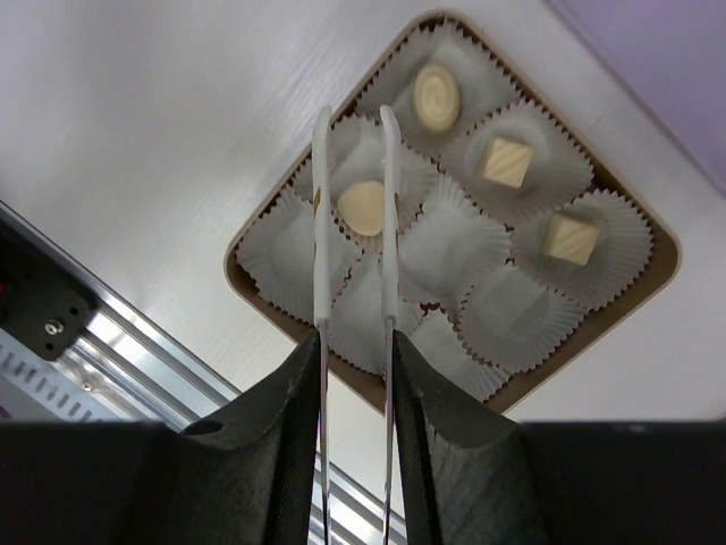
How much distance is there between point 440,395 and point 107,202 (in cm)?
29.9

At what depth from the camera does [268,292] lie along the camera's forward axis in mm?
275

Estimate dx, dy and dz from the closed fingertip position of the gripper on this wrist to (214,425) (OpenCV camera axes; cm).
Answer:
(-2.2, 0.4, -7.6)

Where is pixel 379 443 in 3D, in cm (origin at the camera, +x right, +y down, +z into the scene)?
(1.4, 13.2, 34.4)

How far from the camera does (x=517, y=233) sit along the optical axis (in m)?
0.257

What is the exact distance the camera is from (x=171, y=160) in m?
0.292

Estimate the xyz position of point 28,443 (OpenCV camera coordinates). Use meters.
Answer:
(-0.025, 0.013, 0.033)

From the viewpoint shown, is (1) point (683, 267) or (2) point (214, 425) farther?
(1) point (683, 267)

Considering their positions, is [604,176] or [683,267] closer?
[604,176]

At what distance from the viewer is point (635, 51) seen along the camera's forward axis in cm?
24.3

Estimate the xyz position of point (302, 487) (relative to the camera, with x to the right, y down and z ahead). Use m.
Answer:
(-0.012, 0.043, 0.090)

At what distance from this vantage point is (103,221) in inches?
12.25

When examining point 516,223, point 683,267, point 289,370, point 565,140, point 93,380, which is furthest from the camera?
point 93,380

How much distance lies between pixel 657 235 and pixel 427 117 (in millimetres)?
141

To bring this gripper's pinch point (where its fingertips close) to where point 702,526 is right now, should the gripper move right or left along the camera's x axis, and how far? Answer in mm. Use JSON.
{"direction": "right", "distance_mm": 25}

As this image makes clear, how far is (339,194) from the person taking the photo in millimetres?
284

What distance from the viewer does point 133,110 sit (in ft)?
0.933

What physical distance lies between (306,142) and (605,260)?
0.642ft

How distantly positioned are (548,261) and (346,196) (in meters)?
0.129

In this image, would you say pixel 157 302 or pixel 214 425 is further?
pixel 157 302

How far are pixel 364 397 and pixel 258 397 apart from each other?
18.4 cm

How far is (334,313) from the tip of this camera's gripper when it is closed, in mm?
129

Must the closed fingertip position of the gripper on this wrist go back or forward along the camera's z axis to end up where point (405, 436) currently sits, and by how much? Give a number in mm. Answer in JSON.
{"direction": "back", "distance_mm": 55}

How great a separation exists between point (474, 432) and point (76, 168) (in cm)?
32.9

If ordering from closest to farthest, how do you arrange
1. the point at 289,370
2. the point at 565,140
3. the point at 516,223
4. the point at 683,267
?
1. the point at 289,370
2. the point at 565,140
3. the point at 516,223
4. the point at 683,267

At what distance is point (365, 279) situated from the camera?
0.272 meters

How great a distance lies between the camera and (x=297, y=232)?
294 millimetres
